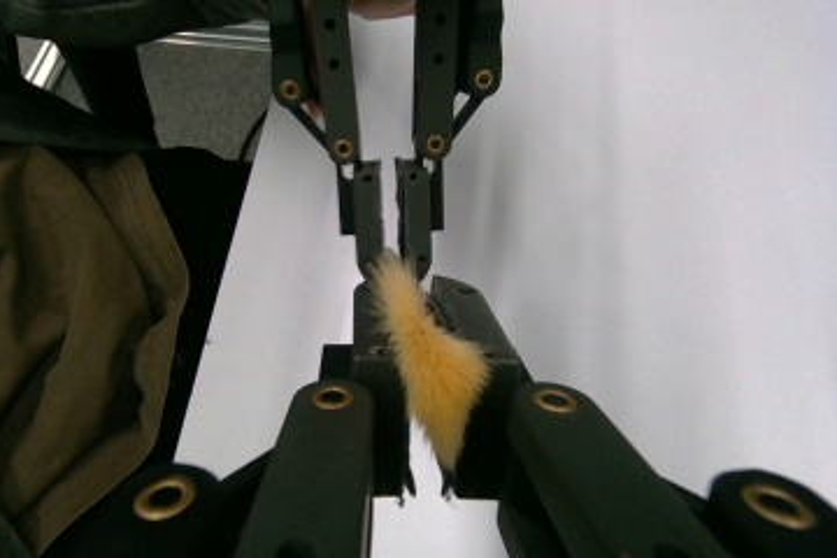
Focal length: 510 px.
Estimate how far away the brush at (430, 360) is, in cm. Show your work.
Actual span ≈ 1.2 cm
Edges: (401, 370), (474, 347)
Apparent span = √((474 − 401)² + (370 − 347)²) = 77 px
Distance = focal length × actual span / apparent span = 510 × 1.2 / 77 = 7.9 cm
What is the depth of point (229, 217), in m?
0.380
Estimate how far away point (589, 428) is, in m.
0.064
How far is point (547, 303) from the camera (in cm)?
24.9
